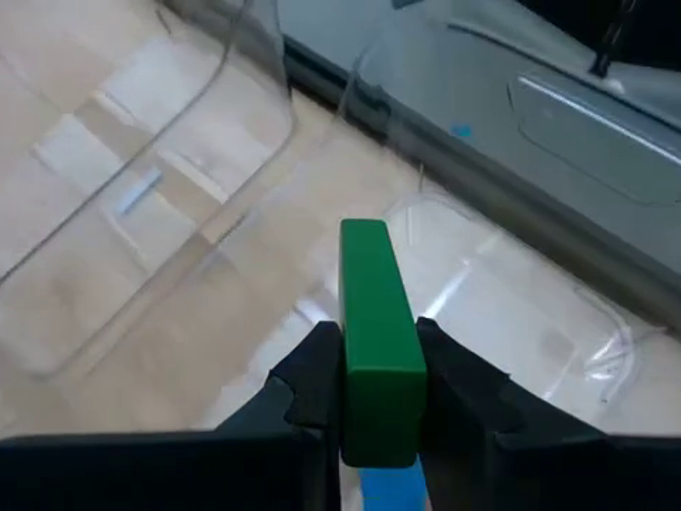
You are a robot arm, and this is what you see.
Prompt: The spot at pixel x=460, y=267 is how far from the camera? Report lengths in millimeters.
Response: 248 mm.

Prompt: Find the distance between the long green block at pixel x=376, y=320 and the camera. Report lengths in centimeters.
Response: 10.5 cm.

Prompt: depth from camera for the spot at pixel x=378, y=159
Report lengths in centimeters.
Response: 28.0 cm.

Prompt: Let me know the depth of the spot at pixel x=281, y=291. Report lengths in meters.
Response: 0.257 m.

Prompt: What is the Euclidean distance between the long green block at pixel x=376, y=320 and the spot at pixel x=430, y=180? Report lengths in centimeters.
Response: 18.0 cm.

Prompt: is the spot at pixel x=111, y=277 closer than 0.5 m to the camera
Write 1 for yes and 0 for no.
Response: 1

